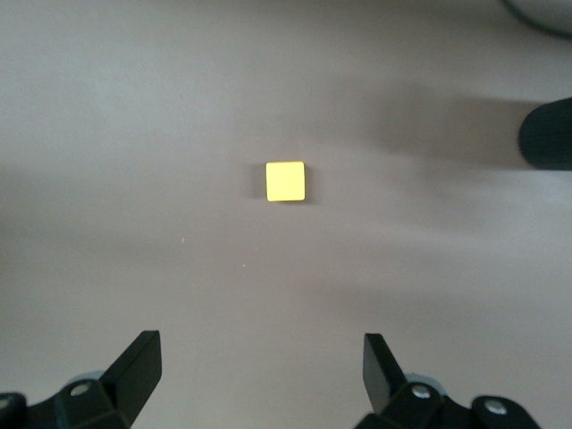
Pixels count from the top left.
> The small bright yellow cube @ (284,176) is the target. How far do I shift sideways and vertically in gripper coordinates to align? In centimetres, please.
To center the small bright yellow cube @ (284,176) on the tool axis, the gripper moves 0.9 centimetres to the right and 7.7 centimetres up.
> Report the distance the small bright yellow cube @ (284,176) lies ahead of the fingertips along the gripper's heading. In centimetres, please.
The small bright yellow cube @ (284,176) is 29.7 centimetres ahead.
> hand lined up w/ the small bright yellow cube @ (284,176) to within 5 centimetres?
no
